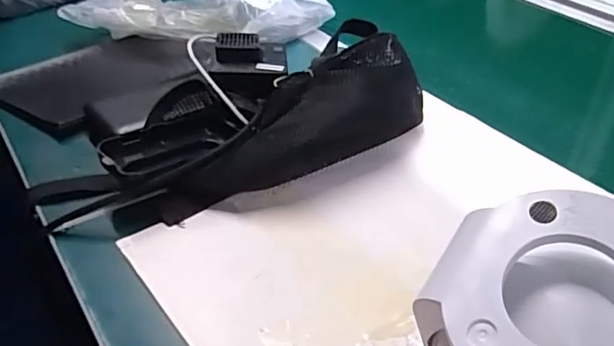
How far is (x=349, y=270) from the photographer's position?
363mm

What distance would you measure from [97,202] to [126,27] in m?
0.28

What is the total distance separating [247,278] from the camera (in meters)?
0.36

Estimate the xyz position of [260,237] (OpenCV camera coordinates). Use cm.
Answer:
(-3.1, 4.7, 39.5)

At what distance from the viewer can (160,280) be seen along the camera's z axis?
36.4 centimetres

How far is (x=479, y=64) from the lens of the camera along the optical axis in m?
1.12

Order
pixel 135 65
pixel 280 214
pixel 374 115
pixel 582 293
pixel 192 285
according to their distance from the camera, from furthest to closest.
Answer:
1. pixel 135 65
2. pixel 374 115
3. pixel 280 214
4. pixel 192 285
5. pixel 582 293

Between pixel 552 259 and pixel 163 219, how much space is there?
0.29 m

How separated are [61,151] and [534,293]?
43.6 centimetres

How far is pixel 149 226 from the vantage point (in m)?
0.41

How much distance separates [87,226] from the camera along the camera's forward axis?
1.356 ft

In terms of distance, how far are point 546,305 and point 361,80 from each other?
0.32 metres

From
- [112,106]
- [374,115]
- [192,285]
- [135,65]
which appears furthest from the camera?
[135,65]

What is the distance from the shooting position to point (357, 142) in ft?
1.52

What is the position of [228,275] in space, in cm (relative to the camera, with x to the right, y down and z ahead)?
(-5.0, 6.9, 36.2)

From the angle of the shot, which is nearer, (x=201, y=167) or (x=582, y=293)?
(x=582, y=293)

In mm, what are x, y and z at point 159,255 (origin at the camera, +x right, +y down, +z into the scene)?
(-99, 57, 384)

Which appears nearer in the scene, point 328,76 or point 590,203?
point 590,203

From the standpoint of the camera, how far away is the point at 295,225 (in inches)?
16.07

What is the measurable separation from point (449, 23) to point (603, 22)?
0.38 m

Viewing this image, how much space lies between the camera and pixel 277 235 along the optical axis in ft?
1.30

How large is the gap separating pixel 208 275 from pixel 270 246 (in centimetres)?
4.7

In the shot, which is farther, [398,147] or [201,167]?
[398,147]
